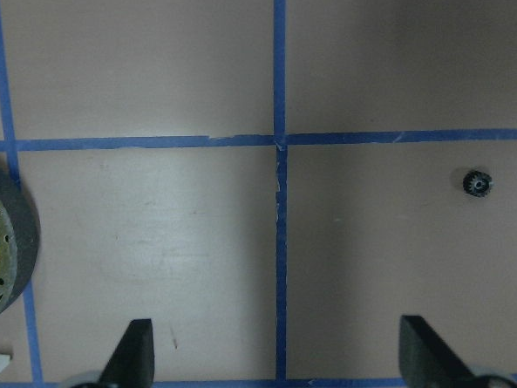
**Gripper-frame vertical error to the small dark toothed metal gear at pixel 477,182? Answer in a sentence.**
In the gripper's frame, the vertical correction needed to align with the small dark toothed metal gear at pixel 477,182 is 33 millimetres up.

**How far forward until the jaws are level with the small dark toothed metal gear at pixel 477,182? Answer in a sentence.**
In the gripper's forward direction, the gap from the tips to the small dark toothed metal gear at pixel 477,182 measures 204 millimetres.

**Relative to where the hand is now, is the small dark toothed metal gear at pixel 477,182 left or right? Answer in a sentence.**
To grasp the small dark toothed metal gear at pixel 477,182, the jaws have to slide right.

